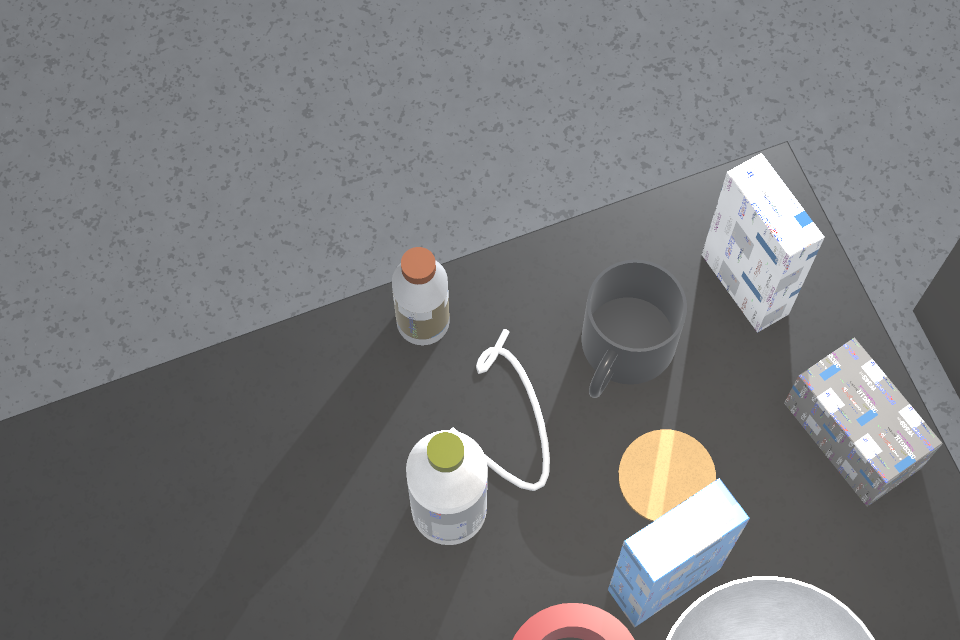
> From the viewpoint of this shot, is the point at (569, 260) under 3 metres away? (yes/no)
Yes
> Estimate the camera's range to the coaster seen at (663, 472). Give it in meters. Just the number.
1.47
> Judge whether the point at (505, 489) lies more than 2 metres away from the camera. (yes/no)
No
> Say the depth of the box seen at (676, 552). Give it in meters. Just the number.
1.27
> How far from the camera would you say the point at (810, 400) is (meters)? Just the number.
1.44
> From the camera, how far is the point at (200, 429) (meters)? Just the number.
1.49
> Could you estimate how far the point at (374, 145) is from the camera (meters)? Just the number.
2.48
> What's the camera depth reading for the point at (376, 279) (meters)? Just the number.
2.40
